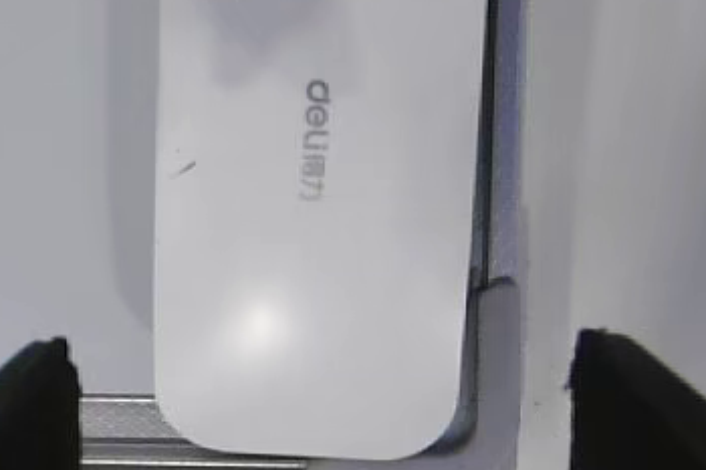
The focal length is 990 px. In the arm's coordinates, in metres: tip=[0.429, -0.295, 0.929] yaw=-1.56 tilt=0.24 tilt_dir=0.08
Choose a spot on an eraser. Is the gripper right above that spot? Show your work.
Eraser: at (321, 118)
Going straight down, the gripper lands at: (319, 257)
Gap right in the picture ≈ 0.000 m
Gap up in the picture ≈ 0.027 m
Picture right, in the arm's axes = (cos(yaw), sin(yaw)) = (cos(-1.56), sin(-1.56)) = (0.011, -1.000)
Picture up, in the arm's axes = (-sin(yaw), cos(yaw)) = (1.000, 0.011)
Move = gap right · picture right + gap up · picture up = 0.000 · (0.011, -1.000) + 0.027 · (1.000, 0.011) = (0.027, 0.000) m
Target = tip + move = (0.429, -0.295) + (0.027, 0.000) = (0.456, -0.295) m
Distance to move = √(0.027² + 0.000²) = 0.027 m
Lined up (within 0.02 m)? 0.027 ≥ 0.02, so no
